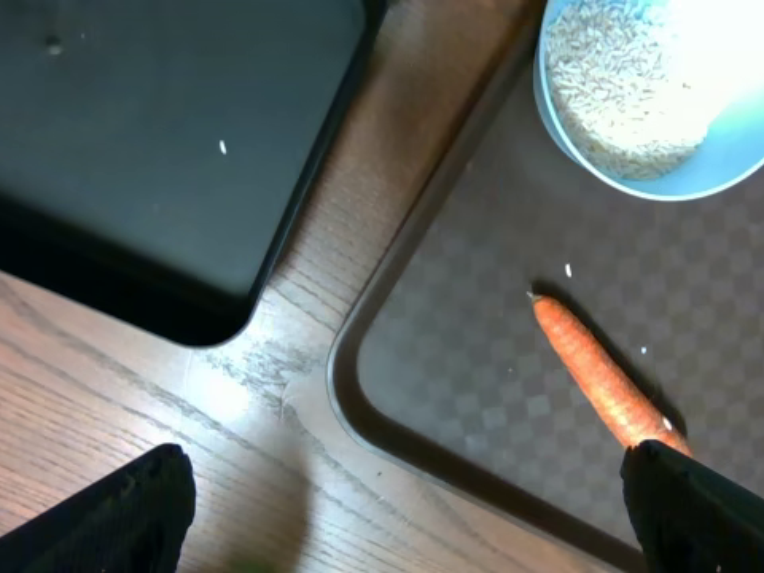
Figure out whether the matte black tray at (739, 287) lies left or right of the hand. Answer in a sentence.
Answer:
To bring the tool in line with the matte black tray at (739, 287), nudge it right.
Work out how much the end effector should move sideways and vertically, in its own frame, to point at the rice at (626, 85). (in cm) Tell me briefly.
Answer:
It's 10.3 cm to the right and 5.2 cm up.
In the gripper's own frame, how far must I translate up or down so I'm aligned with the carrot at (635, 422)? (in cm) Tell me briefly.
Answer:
It's 10.6 cm down.
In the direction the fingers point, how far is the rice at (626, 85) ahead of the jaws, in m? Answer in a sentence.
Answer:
Only counting the approach direction, the rice at (626, 85) is forward of the fingertip plane by 0.187 m.
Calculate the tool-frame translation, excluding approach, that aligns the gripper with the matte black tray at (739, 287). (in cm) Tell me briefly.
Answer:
Go 18.1 cm to the right and 5.0 cm down.
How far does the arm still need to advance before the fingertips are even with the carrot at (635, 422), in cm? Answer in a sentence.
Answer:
To be level with the carrot at (635, 422), the gripper must still advance 13.7 cm.
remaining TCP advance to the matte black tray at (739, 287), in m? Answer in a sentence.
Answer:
Along where the gripper points, the separation between its tips and the matte black tray at (739, 287) is 0.181 m.
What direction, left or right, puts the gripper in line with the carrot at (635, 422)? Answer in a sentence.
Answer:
Horizontally, the carrot at (635, 422) is offset from the gripper to the right.
